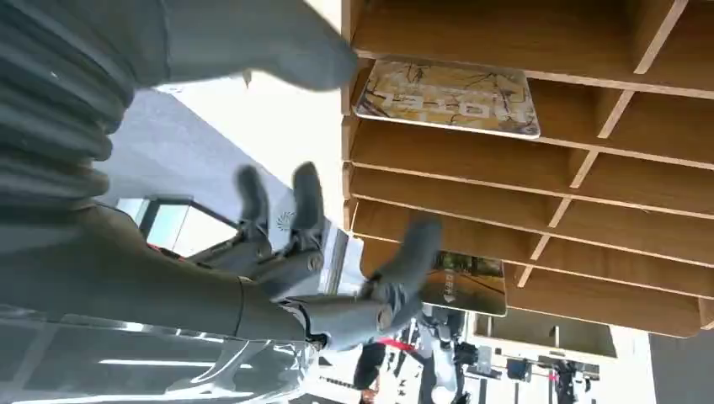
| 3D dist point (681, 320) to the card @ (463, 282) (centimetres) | 12.8 |
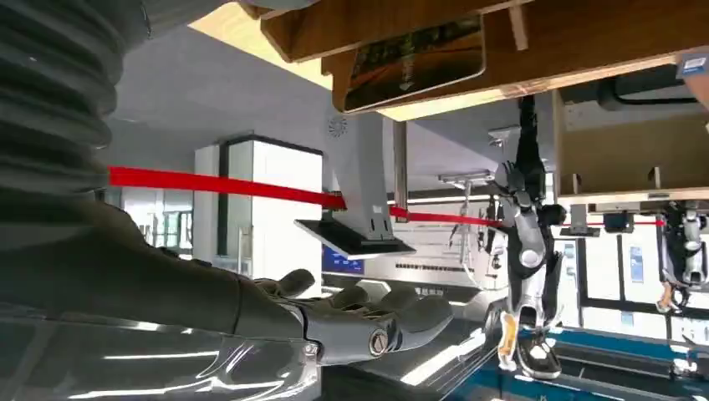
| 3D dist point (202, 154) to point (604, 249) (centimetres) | 702.8 |
